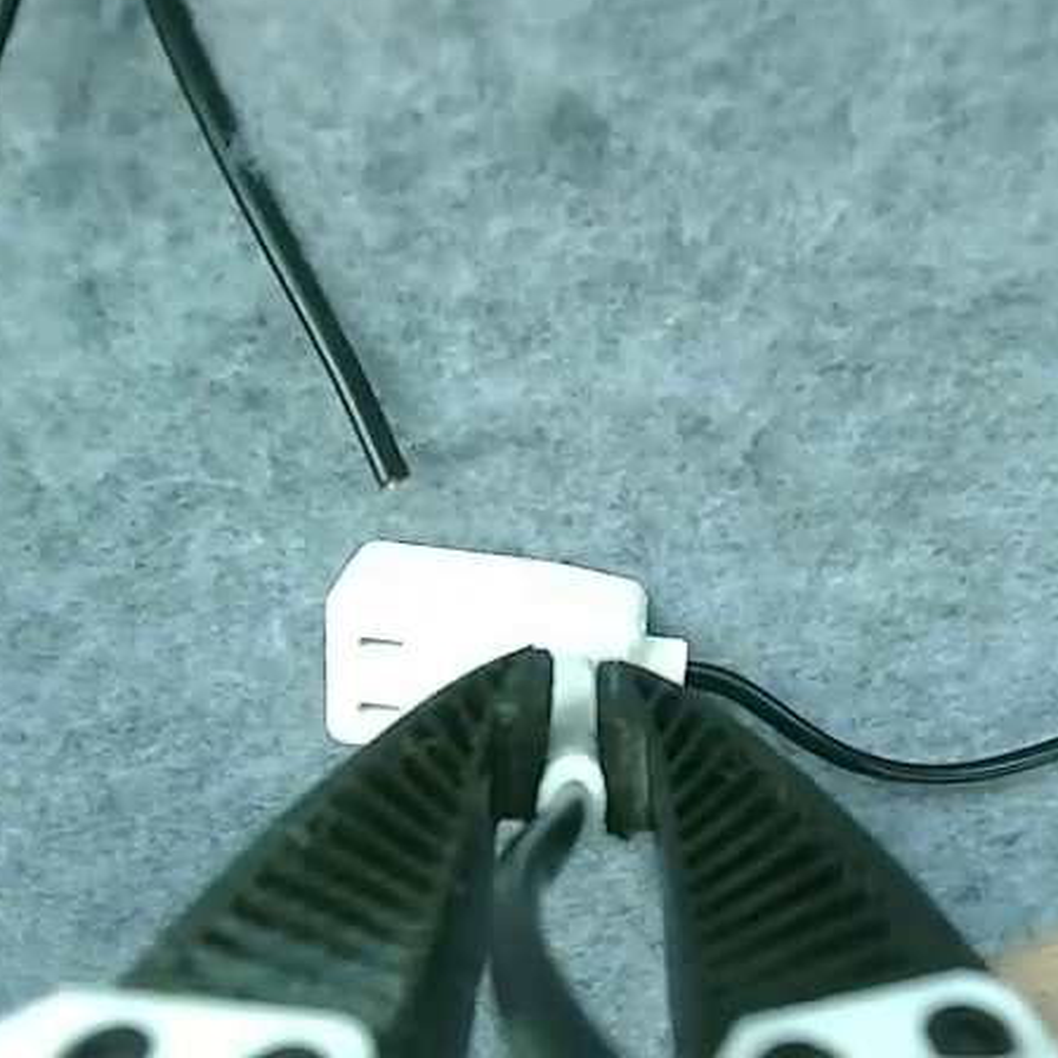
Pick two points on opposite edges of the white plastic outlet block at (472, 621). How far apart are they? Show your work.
True span: about 5.1 cm
Endpoints: (326, 650), (641, 589)
Span in pixels = sqrt((641 - 326)^2 + (650 - 589)^2) = 321 px
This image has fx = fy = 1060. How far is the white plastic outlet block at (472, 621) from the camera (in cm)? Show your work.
Depth = focal length * true span / span in pixels = 1060 * 5.1 / 321 = 16.8 cm
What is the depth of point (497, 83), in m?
0.15
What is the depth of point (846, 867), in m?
0.09
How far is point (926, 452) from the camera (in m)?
0.17
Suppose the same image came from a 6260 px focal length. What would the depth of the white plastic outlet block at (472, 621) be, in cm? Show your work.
Depth = focal length * true span / span in pixels = 6260 * 5.1 / 321 = 99.5 cm
